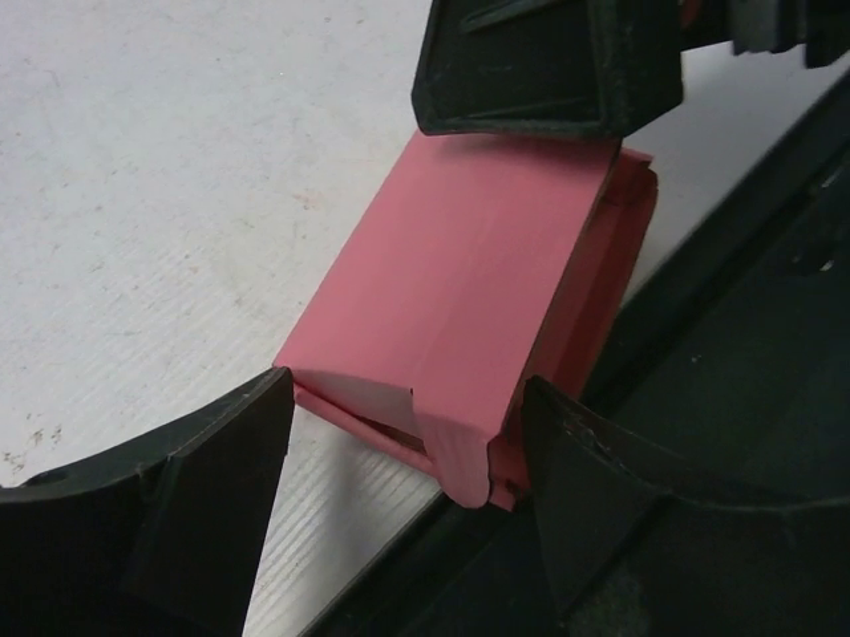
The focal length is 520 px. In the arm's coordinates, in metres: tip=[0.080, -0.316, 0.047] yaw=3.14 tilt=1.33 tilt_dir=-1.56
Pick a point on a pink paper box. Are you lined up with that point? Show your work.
Pink paper box: at (480, 278)
Spot straight below the gripper: (404, 384)
Error right in the image ≈ 0.022 m
Error up in the image ≈ 0.020 m
Image right, in the arm's axes = (cos(yaw), sin(yaw)) = (cos(3.14), sin(3.14)) = (-1.000, 0.002)
Image up, in the arm's axes = (-sin(yaw), cos(yaw)) = (-0.002, -1.000)
Move = error right · image right + error up · image up = 0.022 · (-1.000, 0.002) + 0.020 · (-0.002, -1.000) = (-0.022, -0.020) m
Target = tip + move = (0.080, -0.316) + (-0.022, -0.020) = (0.058, -0.336) m
Length of the move = √((-0.022)² + (-0.020)²) = 0.030 m
Lined up (within 0.02 m)? 0.030 ≥ 0.02, so no
